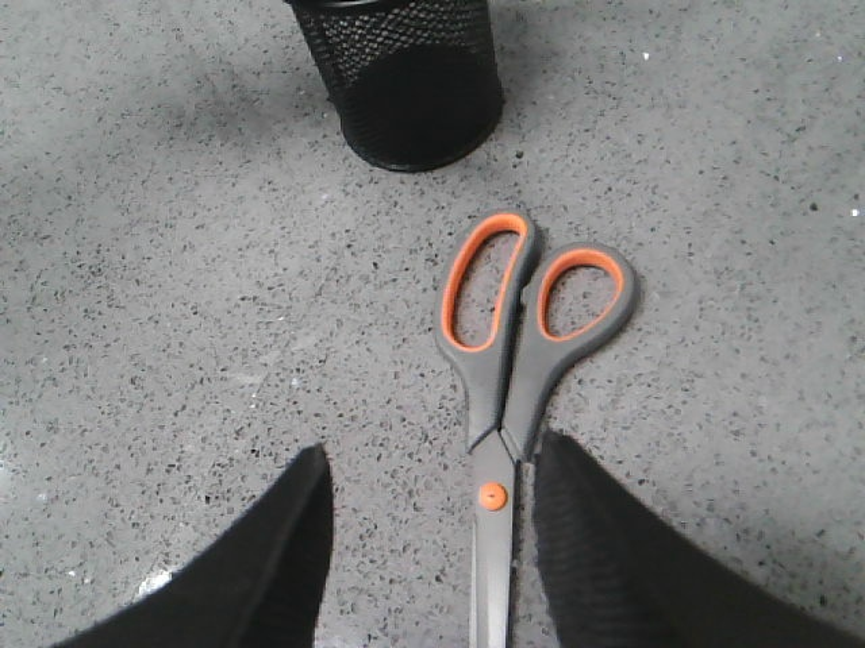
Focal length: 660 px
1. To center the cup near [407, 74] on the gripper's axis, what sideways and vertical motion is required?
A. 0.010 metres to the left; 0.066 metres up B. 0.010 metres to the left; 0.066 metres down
A. 0.010 metres to the left; 0.066 metres up
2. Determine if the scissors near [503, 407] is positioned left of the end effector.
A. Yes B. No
B. No
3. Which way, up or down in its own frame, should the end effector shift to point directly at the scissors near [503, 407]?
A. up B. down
B. down
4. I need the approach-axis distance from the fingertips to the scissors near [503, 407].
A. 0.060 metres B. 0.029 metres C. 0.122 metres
C. 0.122 metres
